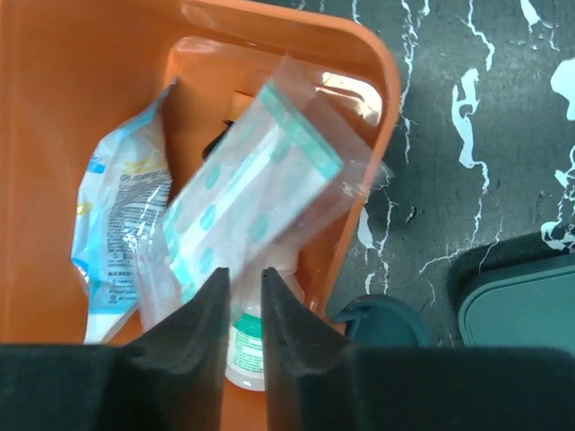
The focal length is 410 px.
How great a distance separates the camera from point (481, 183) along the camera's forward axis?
23.8cm

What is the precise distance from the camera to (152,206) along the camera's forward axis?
0.24 metres

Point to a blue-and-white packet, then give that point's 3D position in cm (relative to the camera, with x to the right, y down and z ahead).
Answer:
(117, 218), at (-10.4, 0.2, 23.9)

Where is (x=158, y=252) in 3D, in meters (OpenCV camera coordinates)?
(-0.069, 0.020, 0.212)

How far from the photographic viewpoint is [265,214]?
0.18 m

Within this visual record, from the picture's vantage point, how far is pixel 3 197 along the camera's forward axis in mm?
176

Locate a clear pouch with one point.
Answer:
(254, 180)

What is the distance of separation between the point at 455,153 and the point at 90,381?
239 millimetres

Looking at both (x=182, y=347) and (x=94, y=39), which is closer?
(x=182, y=347)

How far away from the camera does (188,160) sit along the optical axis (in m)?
0.27

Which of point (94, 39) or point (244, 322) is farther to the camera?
point (244, 322)

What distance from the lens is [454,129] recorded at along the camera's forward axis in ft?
0.77

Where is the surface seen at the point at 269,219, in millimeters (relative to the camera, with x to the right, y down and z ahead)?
(-8, 2, 179)

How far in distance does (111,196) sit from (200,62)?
0.336ft

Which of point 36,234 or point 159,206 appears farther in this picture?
point 159,206

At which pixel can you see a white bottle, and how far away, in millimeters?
(248, 344), 246 millimeters

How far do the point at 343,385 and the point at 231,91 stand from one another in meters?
0.24

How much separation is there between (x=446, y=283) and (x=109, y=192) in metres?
0.21

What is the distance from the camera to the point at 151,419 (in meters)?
0.04

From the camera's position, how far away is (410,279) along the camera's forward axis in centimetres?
26.1
